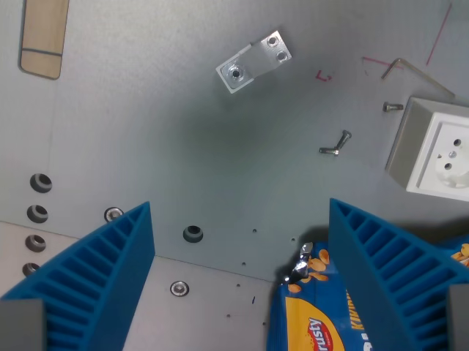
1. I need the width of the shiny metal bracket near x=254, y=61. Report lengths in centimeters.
Roughly 2.2 cm.
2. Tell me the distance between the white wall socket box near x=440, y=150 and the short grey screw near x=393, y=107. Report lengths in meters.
It comes to 0.047 m.
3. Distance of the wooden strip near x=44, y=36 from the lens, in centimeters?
It's about 29.8 cm away.
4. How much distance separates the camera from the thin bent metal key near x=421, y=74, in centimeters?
Somewhere near 31.2 cm.
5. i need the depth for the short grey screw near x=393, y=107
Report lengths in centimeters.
Around 31.9 cm.
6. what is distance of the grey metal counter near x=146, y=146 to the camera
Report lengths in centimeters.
I'd estimate 33.0 cm.
